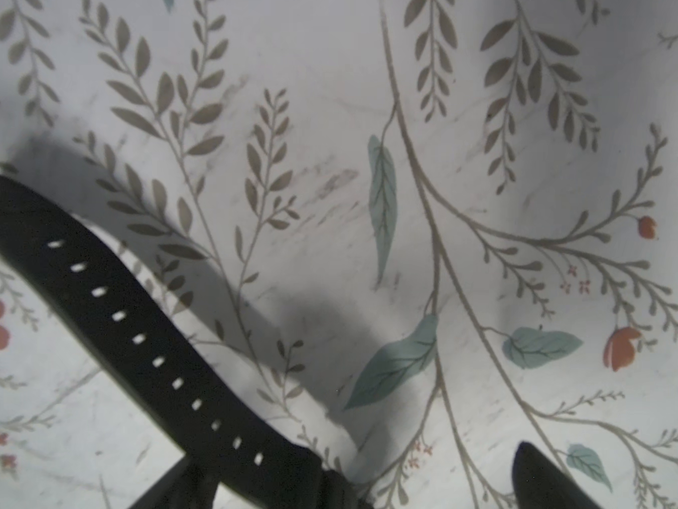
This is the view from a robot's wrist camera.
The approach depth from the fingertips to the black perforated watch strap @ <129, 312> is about 0.8cm.
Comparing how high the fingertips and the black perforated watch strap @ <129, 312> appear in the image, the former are lower.
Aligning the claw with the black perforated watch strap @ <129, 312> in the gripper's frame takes 5.7cm left and 4.1cm up.
